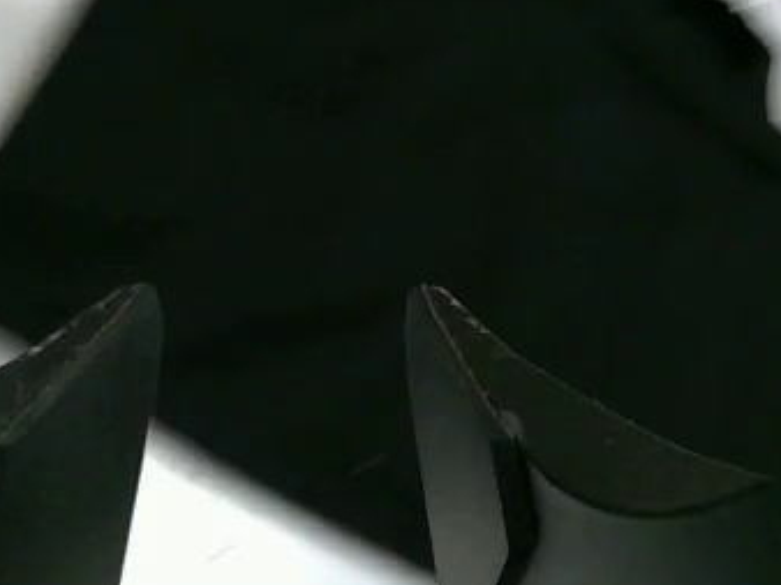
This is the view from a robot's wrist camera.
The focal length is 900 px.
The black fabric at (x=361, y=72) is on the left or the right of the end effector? right
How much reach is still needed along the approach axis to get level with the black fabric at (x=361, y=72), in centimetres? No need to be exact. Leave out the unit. 15
